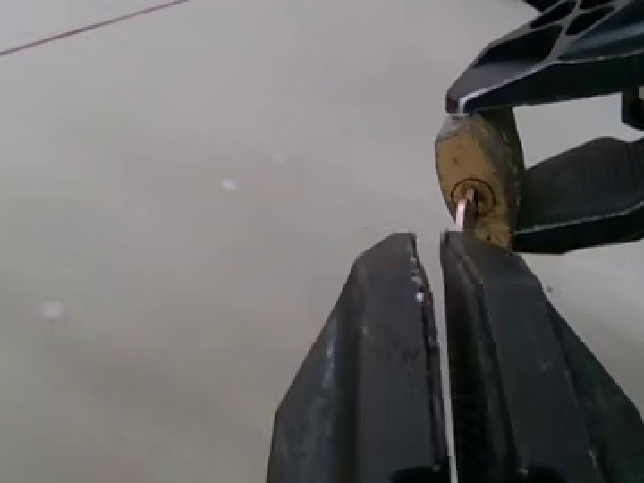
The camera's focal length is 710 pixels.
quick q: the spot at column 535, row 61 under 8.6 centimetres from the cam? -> No.
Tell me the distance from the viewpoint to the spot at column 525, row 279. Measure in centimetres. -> 8 centimetres.
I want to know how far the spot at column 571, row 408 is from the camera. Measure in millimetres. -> 63 millimetres.
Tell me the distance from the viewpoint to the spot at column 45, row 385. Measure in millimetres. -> 173 millimetres.
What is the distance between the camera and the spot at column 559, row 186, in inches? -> 6 inches.
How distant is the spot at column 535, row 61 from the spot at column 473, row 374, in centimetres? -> 7 centimetres.
